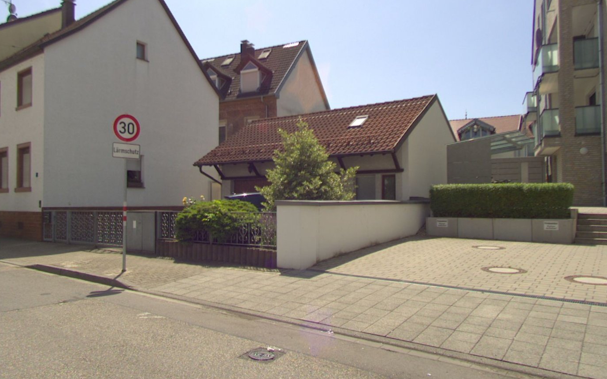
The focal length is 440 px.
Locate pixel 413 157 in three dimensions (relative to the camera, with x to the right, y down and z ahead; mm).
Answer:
(3823, -1097, 15904)

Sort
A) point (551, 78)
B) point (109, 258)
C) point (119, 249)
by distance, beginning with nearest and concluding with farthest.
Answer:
point (109, 258) < point (119, 249) < point (551, 78)

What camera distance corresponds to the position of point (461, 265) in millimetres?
8724

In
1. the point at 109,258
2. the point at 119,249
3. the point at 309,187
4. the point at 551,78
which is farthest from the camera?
the point at 551,78

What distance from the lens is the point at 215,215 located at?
9.98 m

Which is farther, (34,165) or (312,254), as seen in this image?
(34,165)

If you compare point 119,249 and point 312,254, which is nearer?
point 312,254

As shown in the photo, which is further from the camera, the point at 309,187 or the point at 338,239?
the point at 309,187

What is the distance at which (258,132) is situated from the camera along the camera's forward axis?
20517mm

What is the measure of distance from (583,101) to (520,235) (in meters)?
13.4

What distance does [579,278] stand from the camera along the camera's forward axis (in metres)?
7.45

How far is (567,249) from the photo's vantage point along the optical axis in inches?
410

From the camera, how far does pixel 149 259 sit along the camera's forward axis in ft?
34.0

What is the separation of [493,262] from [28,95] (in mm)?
16867

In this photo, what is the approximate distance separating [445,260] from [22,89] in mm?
16720

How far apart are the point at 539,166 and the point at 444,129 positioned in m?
6.97

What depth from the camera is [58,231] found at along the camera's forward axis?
47.1 ft

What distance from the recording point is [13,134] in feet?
54.3

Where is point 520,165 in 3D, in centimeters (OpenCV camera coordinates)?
(1076, -119, 2307)

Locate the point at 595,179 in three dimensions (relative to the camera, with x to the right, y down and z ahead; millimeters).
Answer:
(11770, -399, 19008)

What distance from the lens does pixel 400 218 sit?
13.5m

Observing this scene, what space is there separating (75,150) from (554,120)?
19.7m

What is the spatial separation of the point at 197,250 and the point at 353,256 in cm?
368
